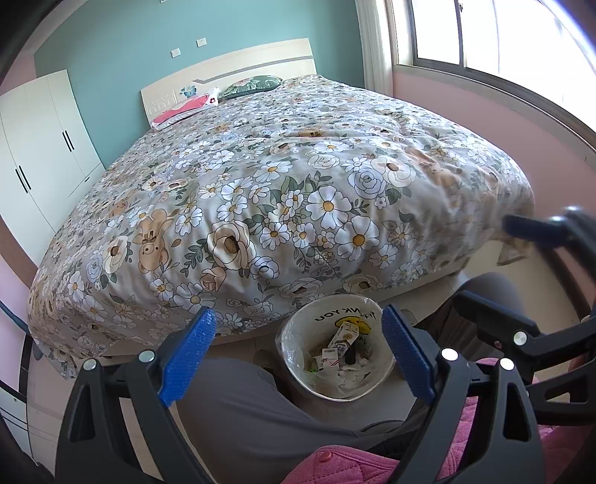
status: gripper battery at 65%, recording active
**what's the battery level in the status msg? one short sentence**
The gripper battery is at 65%.

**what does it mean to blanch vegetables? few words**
Boil briefly, then chill in ice water

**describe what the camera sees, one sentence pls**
A bedroom with a large bed under a floral cover, a round container of trash on the floor in front of it, and black gripper arms with blue tips in the foreground.

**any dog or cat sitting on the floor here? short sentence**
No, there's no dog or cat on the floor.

**Is the bed @ column 283, row 178 nearer to the point the photo was taken from than the spot at column 308, row 80?**
Yes.

**What's the distance between the bed @ column 283, row 178 and the spot at column 266, row 336?**
Roughly 0.588 m.

**Can you measure the spot at column 184, row 95 to the spot at column 308, row 80?**
Roughly 1.221 m.

**Is it the spot at column 184, row 95 or the spot at column 439, row 150 that's farther from the camera?**
The spot at column 184, row 95.

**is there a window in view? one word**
Yes

